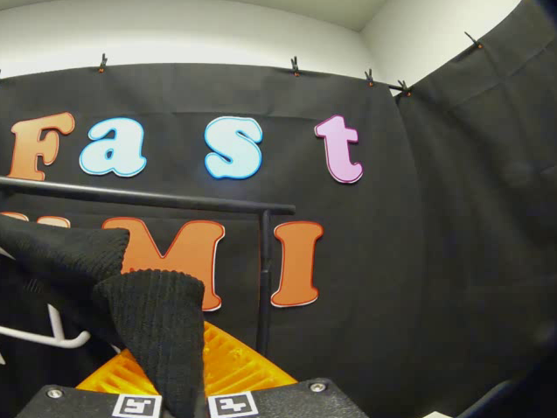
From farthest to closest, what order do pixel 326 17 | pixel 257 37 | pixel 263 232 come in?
pixel 326 17 > pixel 257 37 > pixel 263 232

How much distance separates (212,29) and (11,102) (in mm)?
1461

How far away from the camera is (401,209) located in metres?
1.037

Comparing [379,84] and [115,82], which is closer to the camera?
[115,82]

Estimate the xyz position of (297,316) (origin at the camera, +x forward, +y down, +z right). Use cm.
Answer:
(84.7, 38.8, 8.6)

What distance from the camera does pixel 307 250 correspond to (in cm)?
89.1

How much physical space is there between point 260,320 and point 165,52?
1753mm

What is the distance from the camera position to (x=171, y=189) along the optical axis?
2.695 ft

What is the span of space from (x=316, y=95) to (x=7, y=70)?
5.220 ft

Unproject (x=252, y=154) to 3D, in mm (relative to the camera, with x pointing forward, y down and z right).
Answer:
(920, -206, -83)

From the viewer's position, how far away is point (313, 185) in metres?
0.952

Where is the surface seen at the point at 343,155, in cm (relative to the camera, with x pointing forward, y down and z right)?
(101.9, -21.7, 25.3)

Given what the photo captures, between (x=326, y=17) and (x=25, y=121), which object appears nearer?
(x=25, y=121)

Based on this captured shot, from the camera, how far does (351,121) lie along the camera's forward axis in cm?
108.9

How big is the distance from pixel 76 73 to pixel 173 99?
514 mm

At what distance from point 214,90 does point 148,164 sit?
1.425 feet

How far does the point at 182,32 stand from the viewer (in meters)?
1.470

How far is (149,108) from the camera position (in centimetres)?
88.1

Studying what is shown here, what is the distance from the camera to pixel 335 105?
3.604 ft

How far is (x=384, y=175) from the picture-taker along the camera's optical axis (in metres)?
1.051

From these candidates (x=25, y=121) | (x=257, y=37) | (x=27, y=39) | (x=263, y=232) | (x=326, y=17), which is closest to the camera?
(x=263, y=232)

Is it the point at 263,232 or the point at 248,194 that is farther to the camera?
the point at 248,194

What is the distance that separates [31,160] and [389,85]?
1.699 metres
